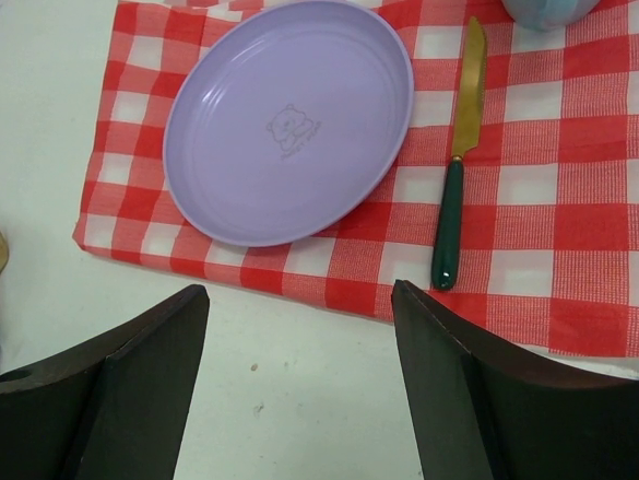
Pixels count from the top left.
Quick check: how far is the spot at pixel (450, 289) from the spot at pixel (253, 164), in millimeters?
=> Approx. 172 millimeters.
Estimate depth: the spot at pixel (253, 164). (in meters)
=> Approx. 0.329 meters.
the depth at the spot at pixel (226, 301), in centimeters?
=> Approx. 31.8 centimeters.
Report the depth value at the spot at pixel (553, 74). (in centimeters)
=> Approx. 26.4 centimeters.
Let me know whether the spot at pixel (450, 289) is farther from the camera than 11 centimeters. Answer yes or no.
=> Yes.
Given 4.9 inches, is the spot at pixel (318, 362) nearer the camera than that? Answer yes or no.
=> No.
